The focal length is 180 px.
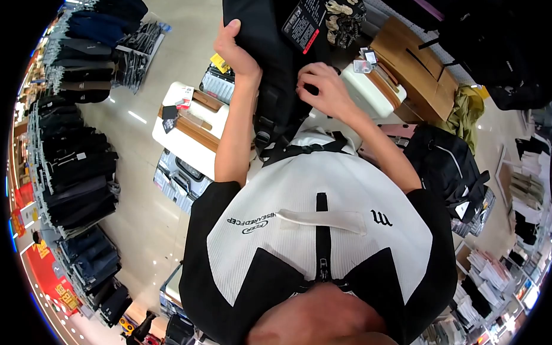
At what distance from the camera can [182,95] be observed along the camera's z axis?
2.340 feet

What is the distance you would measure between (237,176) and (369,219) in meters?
0.258

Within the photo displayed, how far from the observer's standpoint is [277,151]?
1.462 feet

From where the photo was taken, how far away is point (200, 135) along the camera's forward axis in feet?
2.420

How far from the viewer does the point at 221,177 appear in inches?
13.87

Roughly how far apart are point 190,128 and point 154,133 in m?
0.289

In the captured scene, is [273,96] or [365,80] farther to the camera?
[365,80]

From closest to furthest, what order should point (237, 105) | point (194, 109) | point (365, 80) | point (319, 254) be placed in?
1. point (319, 254)
2. point (237, 105)
3. point (194, 109)
4. point (365, 80)

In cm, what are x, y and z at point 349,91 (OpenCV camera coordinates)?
(43.2, -48.5, 94.3)

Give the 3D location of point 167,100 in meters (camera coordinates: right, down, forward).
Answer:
(-0.532, -0.353, 0.727)

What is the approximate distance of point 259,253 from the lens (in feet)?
0.593

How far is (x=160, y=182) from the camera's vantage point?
96.6 centimetres

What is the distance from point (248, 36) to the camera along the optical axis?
189mm

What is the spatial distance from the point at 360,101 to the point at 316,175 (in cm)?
87.5

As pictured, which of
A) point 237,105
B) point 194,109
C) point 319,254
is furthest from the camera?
point 194,109

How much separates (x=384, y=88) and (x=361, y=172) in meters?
0.776

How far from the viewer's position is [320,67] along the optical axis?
306 mm

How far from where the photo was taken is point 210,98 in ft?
2.348

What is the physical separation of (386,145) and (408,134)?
0.683 meters

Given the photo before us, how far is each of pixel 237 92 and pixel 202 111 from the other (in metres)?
0.524

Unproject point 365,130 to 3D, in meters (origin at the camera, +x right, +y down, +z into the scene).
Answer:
(0.172, -0.082, 0.317)

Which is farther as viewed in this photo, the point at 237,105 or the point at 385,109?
the point at 385,109

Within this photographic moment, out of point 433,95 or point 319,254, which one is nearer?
point 319,254
